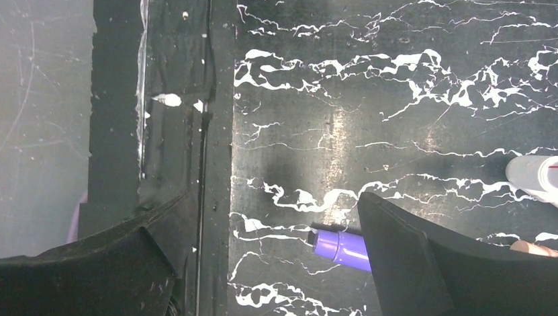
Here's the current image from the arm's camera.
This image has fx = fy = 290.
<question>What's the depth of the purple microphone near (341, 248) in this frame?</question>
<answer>The camera is 27.8 cm from the purple microphone near (341, 248).</answer>
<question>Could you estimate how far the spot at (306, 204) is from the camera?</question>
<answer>The camera is 30.6 cm from the spot at (306, 204).</answer>
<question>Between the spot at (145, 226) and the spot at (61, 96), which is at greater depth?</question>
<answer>I'd go with the spot at (61, 96).</answer>
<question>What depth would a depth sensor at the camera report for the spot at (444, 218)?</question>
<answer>That's 30.5 cm.</answer>
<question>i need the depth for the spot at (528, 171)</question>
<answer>The depth is 26.7 cm.</answer>
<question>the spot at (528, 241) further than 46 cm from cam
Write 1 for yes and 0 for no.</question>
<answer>0</answer>
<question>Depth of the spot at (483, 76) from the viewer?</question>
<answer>It's 30.2 cm away.</answer>
